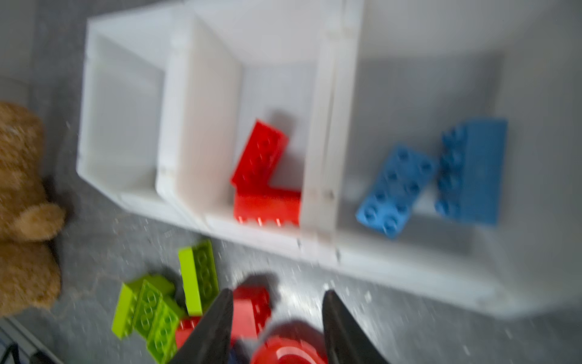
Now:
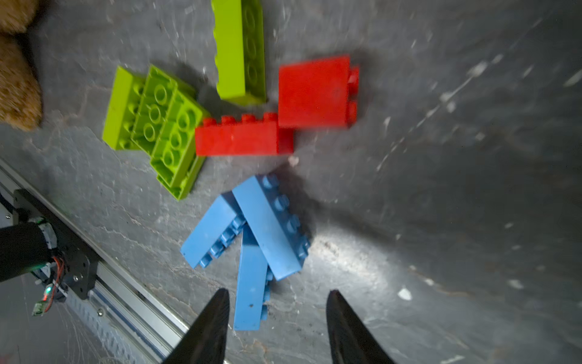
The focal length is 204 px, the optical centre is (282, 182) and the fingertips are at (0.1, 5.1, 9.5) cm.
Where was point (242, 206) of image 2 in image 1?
out of view
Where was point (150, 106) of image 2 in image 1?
[145, 304]
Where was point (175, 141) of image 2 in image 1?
[162, 331]
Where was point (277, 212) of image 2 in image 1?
out of view
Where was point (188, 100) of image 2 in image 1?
[169, 307]
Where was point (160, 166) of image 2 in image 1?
[153, 349]
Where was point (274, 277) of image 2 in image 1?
out of view
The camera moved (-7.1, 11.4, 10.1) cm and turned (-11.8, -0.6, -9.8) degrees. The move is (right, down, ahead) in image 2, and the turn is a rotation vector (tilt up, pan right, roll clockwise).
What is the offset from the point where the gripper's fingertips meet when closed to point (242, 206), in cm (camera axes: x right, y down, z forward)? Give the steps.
In image 1: out of view, so can't triangulate
Depth by eye ≈ 13.4 cm
Right of the camera = (x - centre x) × depth / focal length = (242 - 282) × 13.4 / 204 = -2.6 cm
Down from the camera = (y - centre y) × depth / focal length = (206 - 182) × 13.4 / 204 = 1.6 cm
From the fingertips = (right, down, depth) - fingertips = (-2.6, 1.6, 13.4) - (0.1, 5.1, 9.5) = (-2.7, -3.5, 3.9) cm
Between the fingers? no
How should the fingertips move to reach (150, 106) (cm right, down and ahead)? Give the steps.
In image 1: (145, 304)
Lens distortion: small, but non-square pixels can throw off triangulation
Depth by eye ≈ 17.6 cm
Right of the camera ≈ -11.4 cm
Down from the camera ≈ -6.2 cm
From the fingertips = (right, down, depth) - fingertips = (-11.4, -6.2, 17.6) - (0.1, 5.1, 9.5) = (-11.5, -11.3, 8.1) cm
Between the fingers? no
